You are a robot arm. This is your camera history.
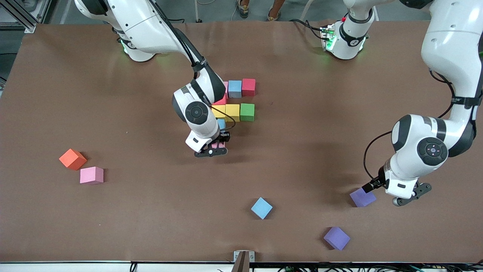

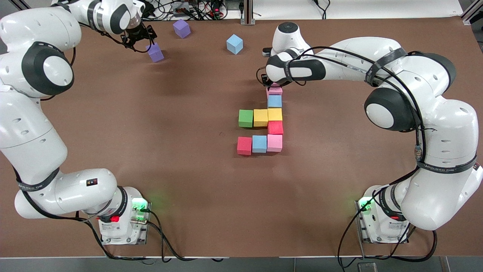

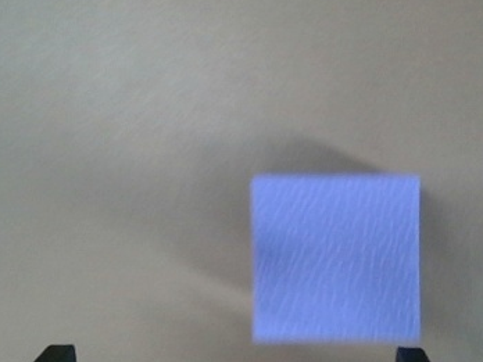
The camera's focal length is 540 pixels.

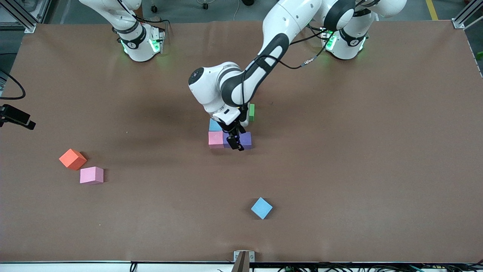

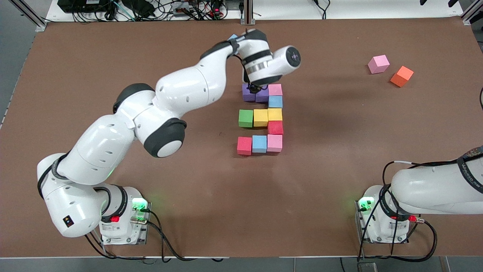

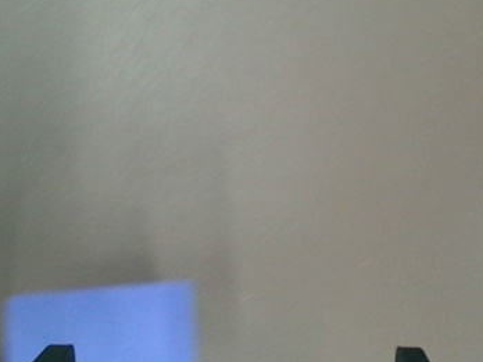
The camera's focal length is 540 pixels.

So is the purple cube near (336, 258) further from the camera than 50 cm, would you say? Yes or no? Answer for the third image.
No.
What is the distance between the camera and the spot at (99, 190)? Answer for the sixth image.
About 25.2 cm.
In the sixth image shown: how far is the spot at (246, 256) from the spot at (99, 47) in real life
Roughly 12.6 cm in a straight line.
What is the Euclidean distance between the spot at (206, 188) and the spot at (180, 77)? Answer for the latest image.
I'd say 6.0 cm.
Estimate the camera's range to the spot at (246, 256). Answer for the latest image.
Close to 26.4 cm.
